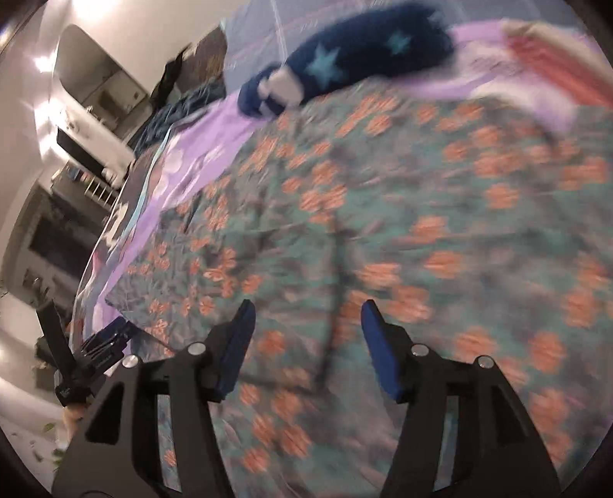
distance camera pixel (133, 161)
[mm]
992
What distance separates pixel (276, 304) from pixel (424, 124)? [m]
0.166
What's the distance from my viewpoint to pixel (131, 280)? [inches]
10.3
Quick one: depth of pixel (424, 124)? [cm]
14.3
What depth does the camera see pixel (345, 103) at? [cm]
20.1
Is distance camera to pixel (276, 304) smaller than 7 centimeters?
no
